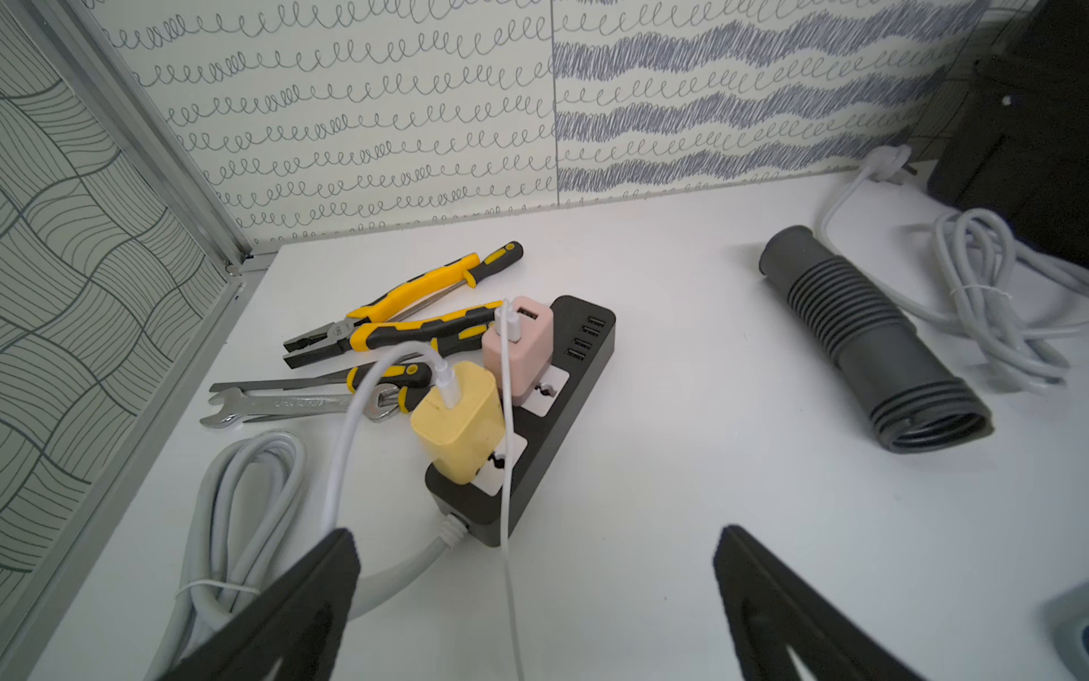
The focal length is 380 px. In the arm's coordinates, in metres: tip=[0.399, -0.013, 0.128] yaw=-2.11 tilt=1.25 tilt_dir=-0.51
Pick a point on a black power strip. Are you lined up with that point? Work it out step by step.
Black power strip: pixel (526, 419)
Going straight down, the gripper lands at: (559, 631)
Gap right in the image ≈ -0.013 m
Gap up in the image ≈ 0.084 m
Image right, in the arm's axes = (cos(yaw), sin(yaw)) = (cos(-2.11), sin(-2.11)) = (-0.513, -0.858)
Image up, in the arm's axes = (-sin(yaw), cos(yaw)) = (0.858, -0.513)
Move = gap right · image right + gap up · image up = -0.013 · (-0.513, -0.858) + 0.084 · (0.858, -0.513) = (0.079, -0.032) m
New position = tip + move = (0.399, -0.013) + (0.079, -0.032) = (0.478, -0.045) m
Length of the move = √(0.079² + (-0.032)²) = 0.085 m
Lined up (within 0.02 m)? 0.085 ≥ 0.02, so no
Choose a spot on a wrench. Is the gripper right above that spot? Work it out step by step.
Wrench: pixel (283, 407)
Going straight down, the gripper lands at: (559, 631)
Gap right in the image ≈ -0.184 m
Gap up in the image ≈ 0.117 m
Image right, in the arm's axes = (cos(yaw), sin(yaw)) = (cos(-2.11), sin(-2.11)) = (-0.513, -0.858)
Image up, in the arm's axes = (-sin(yaw), cos(yaw)) = (0.858, -0.513)
Move = gap right · image right + gap up · image up = -0.184 · (-0.513, -0.858) + 0.117 · (0.858, -0.513) = (0.195, 0.098) m
New position = tip + move = (0.399, -0.013) + (0.195, 0.098) = (0.594, 0.085) m
Length of the move = √(0.195² + 0.098²) = 0.218 m
Lined up (within 0.02 m)? 0.218 ≥ 0.02, so no
